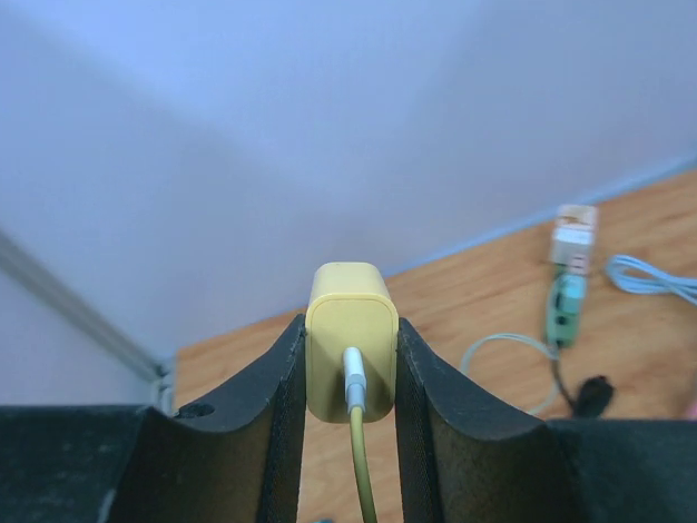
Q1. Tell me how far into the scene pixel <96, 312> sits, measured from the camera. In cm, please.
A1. It's roughly 72 centimetres from the lens.

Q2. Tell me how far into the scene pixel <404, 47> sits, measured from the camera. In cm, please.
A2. 55 centimetres from the camera.

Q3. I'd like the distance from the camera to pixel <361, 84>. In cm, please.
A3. 57 centimetres, roughly.

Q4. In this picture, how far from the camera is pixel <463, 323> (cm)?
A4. It's roughly 73 centimetres from the lens.

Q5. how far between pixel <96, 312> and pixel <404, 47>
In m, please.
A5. My estimate is 0.63 metres.

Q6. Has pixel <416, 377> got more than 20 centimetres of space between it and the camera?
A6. No

